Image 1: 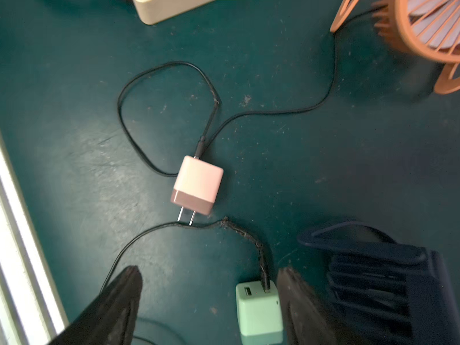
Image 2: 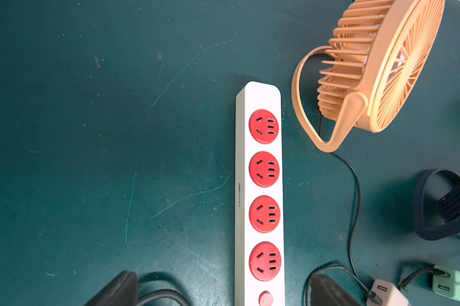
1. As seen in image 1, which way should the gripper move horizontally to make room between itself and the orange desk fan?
left
